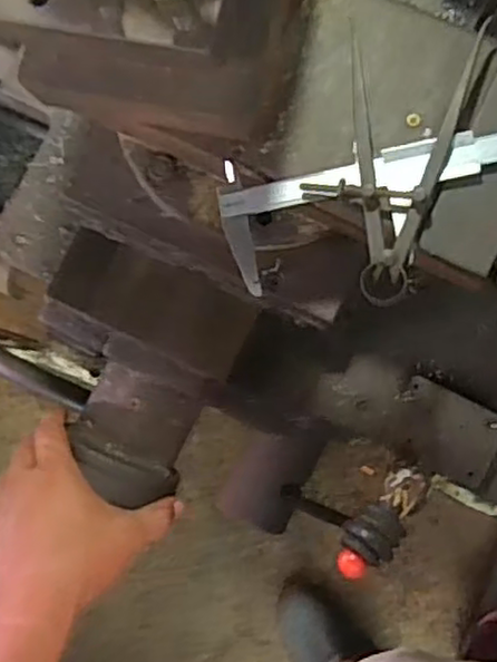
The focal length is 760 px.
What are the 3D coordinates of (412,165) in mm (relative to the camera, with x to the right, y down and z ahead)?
(96, -96, 432)

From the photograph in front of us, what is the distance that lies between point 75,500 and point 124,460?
0.182 ft

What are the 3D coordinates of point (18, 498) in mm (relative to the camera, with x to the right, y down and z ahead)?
(-147, 109, 510)

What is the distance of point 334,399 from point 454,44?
0.25 meters

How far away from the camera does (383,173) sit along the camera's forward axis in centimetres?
43.7

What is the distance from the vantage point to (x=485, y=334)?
1.745 ft

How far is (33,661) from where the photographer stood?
464 millimetres

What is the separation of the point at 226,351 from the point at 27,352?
0.26m

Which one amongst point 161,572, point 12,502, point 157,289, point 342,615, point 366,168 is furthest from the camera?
point 161,572

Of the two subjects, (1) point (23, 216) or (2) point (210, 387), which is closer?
(2) point (210, 387)

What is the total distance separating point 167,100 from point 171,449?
9.89 inches

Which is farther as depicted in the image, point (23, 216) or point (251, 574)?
point (251, 574)

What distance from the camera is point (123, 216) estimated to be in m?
0.55

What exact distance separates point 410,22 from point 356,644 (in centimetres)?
121.2

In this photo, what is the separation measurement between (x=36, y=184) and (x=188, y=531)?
1.15m

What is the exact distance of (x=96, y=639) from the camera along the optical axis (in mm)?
1621

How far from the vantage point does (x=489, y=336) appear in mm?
531

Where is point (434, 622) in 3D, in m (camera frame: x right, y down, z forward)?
(0.347, 0.544, 1.379)

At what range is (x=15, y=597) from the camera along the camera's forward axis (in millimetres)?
472

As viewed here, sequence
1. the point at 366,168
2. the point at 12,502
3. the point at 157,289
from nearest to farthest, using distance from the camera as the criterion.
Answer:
1. the point at 366,168
2. the point at 12,502
3. the point at 157,289

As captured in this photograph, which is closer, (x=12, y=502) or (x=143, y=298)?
(x=12, y=502)

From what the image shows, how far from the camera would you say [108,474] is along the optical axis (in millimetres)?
545

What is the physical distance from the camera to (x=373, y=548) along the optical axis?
19.16 inches
